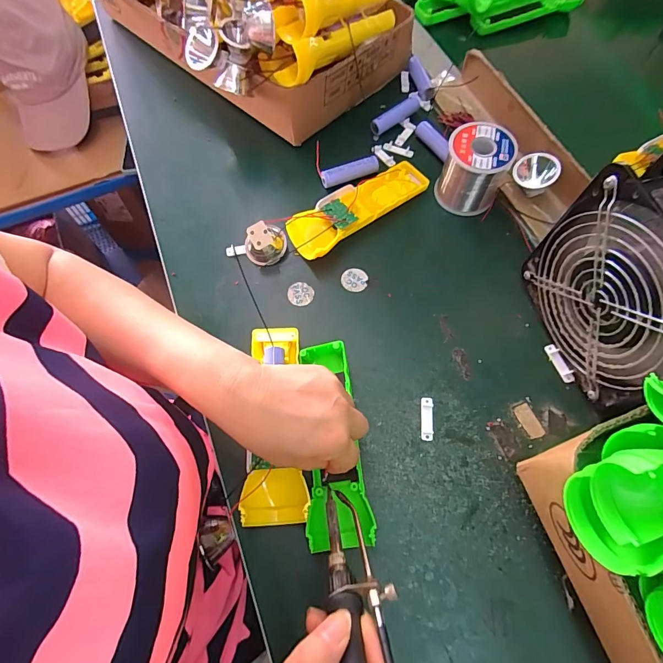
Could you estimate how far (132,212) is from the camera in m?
1.16

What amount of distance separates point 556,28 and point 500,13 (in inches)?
3.77

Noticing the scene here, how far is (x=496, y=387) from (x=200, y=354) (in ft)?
0.84

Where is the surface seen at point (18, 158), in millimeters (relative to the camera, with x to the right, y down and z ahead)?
(-592, -326, 736)

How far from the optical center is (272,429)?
0.24 meters

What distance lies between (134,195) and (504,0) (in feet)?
3.26

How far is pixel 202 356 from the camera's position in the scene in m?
0.26

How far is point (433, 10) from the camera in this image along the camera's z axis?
1.870 feet

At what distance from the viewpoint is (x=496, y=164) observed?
377mm

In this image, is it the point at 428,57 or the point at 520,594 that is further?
the point at 428,57

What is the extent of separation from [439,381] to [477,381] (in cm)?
3.5

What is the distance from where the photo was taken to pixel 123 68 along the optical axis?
55.1cm

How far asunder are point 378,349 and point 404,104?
315 mm

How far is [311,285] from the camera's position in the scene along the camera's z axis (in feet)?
1.31

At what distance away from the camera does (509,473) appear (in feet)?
1.06

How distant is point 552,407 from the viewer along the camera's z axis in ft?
1.13

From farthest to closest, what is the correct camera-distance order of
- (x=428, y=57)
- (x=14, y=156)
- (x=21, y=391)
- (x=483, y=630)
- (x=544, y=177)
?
(x=14, y=156) > (x=428, y=57) > (x=544, y=177) > (x=483, y=630) > (x=21, y=391)

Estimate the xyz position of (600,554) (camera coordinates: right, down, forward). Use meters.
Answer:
(0.140, 0.116, 0.202)

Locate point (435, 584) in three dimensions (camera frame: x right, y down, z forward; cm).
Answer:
(7.8, 19.0, 29.3)

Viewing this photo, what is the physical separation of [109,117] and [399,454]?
2.726 ft

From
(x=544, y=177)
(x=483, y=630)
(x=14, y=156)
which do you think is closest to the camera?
(x=483, y=630)

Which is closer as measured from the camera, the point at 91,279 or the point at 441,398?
the point at 91,279

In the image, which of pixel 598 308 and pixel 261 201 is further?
pixel 261 201
